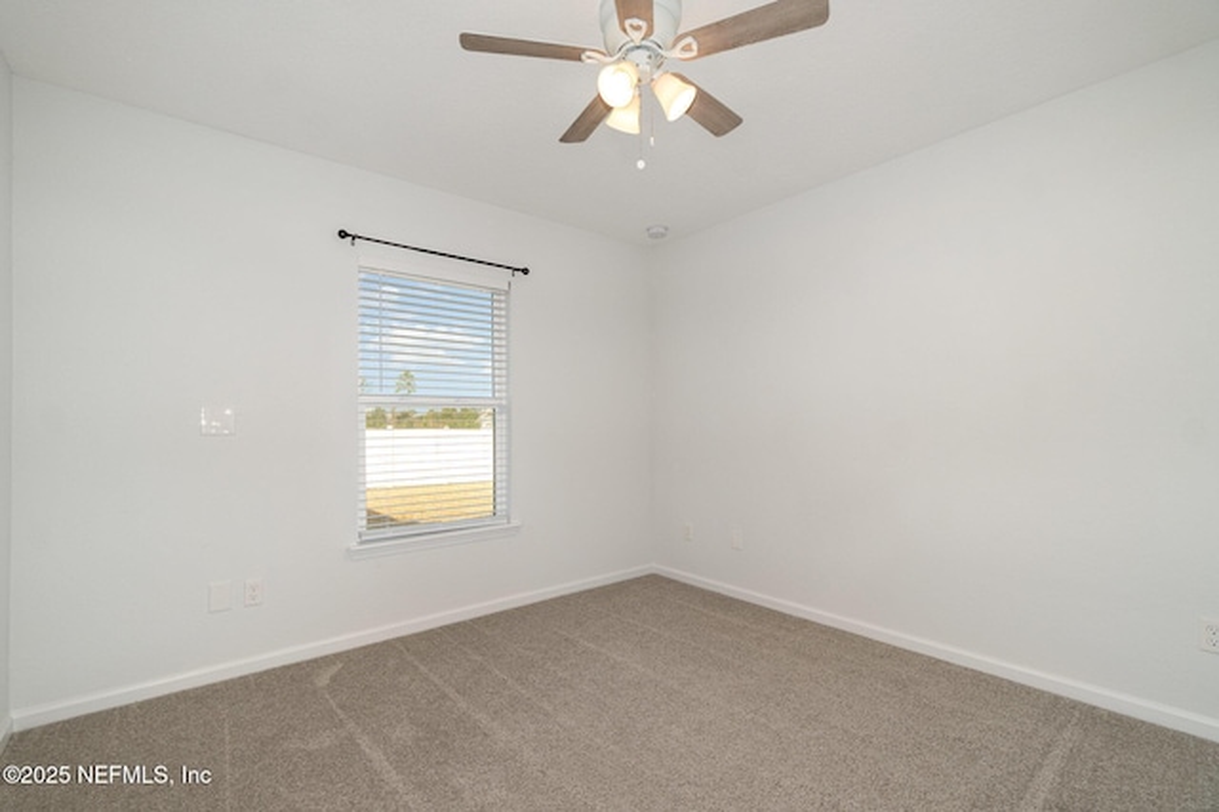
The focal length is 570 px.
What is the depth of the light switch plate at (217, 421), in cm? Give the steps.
Edge pixels: (199, 422), (235, 421)
Real span ≈ 16.9 cm
Span in the image = √((235 - 199)² + (422 - 421)²) = 36 px
Distance = focal length × real span / span in the image = 570 × 16.9 / 36 = 267.6 cm
